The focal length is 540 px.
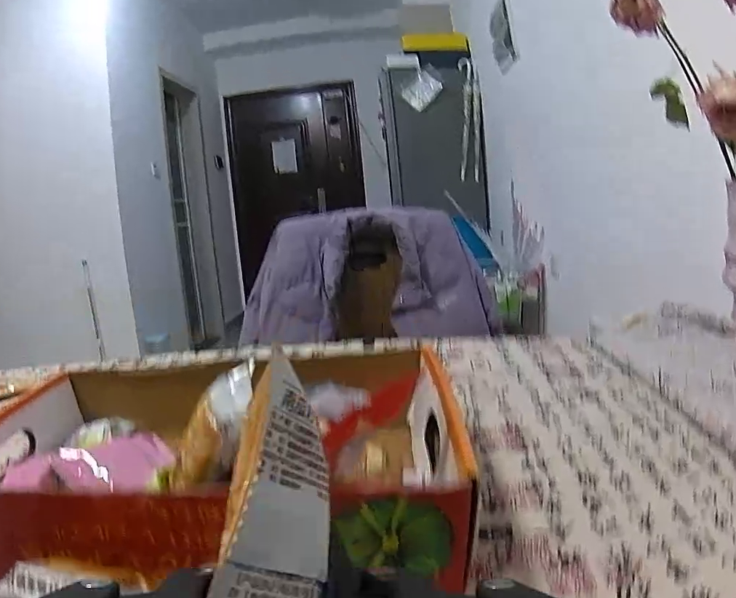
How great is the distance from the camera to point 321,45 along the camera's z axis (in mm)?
4551

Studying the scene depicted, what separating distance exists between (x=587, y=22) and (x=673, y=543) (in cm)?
147.3

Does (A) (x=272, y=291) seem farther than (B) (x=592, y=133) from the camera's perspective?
No

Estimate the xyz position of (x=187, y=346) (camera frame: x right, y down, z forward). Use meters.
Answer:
(-1.234, 0.305, 3.561)

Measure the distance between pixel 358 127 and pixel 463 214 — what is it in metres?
2.030

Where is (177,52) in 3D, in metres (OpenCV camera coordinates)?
(-1.360, -1.975, 3.687)

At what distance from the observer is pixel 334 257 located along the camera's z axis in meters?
1.274

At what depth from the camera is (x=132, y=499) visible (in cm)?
21.5

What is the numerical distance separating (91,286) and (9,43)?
1.671 m

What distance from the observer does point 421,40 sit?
3.162m

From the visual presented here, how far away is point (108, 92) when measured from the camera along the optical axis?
8.480ft

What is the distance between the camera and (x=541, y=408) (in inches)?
18.88

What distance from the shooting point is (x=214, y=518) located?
0.711 feet

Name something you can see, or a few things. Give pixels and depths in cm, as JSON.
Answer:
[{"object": "red cardboard box", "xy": [77, 526], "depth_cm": 21.9}]

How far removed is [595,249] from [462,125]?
1759mm

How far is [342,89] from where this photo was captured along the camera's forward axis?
4.695 m

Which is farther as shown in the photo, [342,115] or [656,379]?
[342,115]

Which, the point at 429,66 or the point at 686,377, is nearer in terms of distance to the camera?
the point at 686,377
